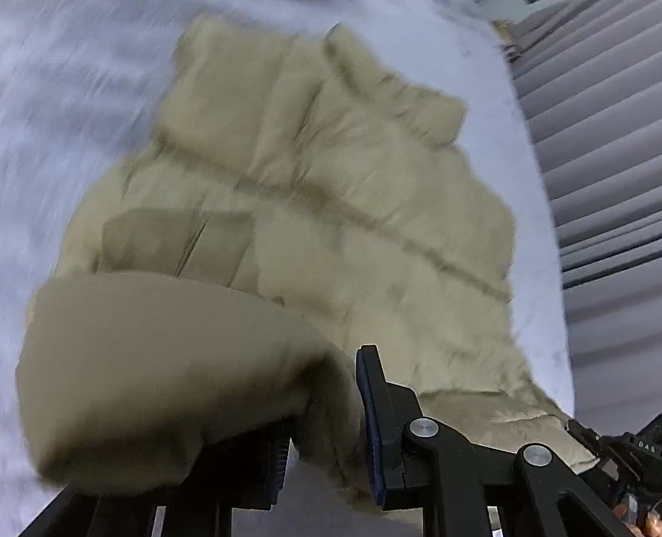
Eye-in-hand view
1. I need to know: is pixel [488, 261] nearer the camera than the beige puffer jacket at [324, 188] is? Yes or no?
No.
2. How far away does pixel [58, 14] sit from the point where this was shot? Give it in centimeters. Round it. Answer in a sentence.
Seen from the camera, pixel [58, 14] lies at a depth of 21 cm.
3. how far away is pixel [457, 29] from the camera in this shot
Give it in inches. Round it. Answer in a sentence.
Pixel [457, 29] appears at a camera distance of 36 in.
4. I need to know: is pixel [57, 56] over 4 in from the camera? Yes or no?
Yes.
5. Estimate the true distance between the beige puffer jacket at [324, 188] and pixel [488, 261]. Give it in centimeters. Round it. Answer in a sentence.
The beige puffer jacket at [324, 188] and pixel [488, 261] are 24 cm apart.
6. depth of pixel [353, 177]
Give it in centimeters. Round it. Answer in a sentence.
Measured from the camera, pixel [353, 177] is 32 cm away.
